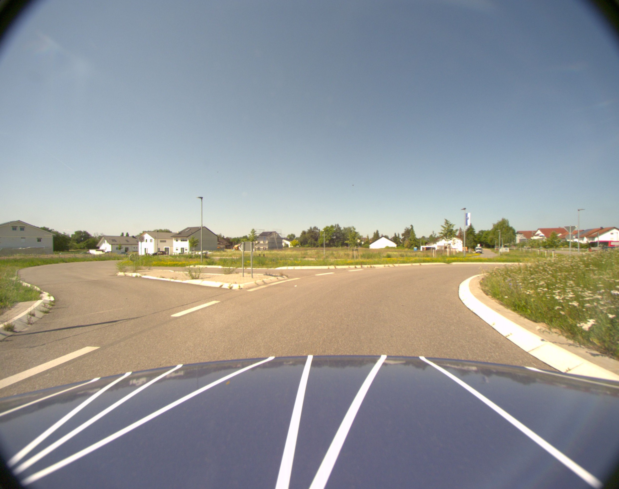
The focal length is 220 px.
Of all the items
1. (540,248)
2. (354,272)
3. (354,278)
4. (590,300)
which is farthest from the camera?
(540,248)

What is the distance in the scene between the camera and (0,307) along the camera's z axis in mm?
5250

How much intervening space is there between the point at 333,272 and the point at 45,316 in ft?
41.1

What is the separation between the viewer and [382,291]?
815cm

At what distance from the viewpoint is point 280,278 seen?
35.3 feet

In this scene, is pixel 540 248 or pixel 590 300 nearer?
pixel 590 300

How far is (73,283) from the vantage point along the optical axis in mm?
11238

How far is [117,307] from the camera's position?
250 inches

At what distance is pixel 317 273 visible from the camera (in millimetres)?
13886

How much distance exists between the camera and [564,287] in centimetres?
557

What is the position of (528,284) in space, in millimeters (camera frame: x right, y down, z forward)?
(6172, 1046, 6158)

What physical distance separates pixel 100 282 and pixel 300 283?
34.9 ft

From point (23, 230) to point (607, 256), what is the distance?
9700 cm

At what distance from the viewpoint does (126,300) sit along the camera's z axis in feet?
23.7

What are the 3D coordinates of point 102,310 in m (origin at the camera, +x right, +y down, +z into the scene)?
(-5.88, 1.78, 6.13)

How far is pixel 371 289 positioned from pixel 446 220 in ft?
68.8

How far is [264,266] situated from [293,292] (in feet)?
30.5

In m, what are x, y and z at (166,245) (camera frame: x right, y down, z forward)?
(-49.31, -0.35, 74.43)

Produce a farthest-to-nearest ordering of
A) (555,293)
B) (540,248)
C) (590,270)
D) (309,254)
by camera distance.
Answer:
(540,248), (309,254), (590,270), (555,293)

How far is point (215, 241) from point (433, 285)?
241 ft

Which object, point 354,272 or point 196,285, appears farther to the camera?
point 354,272

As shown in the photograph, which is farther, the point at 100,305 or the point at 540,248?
the point at 540,248

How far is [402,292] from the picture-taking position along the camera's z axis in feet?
26.2
